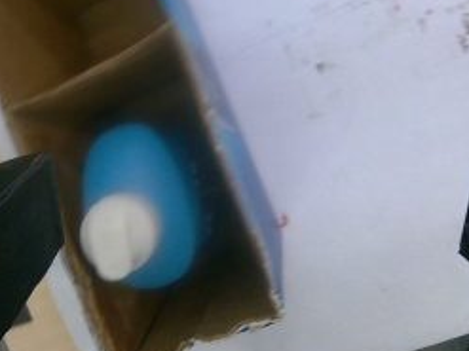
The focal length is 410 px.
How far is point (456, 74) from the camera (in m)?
0.339
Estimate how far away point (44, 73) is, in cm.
26.2
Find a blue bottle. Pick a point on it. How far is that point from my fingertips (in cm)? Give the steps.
Where the fingertips would meet: at (254, 164), depth ≈ 11.4 cm
Blue bottle: at (141, 236), depth ≈ 17.0 cm
Ahead = object depth - fingertip depth = 17.0 - 11.4 = 5.6 cm
Right of the fingertips ≈ -4.2 cm
Down from the fingertips ≈ 3.3 cm
Total distance = √(ahead² + right² + down²) = √(5.6² + (-4.2)² + 3.3²) = 7.7 cm
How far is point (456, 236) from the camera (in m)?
0.345
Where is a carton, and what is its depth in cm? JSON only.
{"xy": [99, 80], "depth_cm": 21.5}
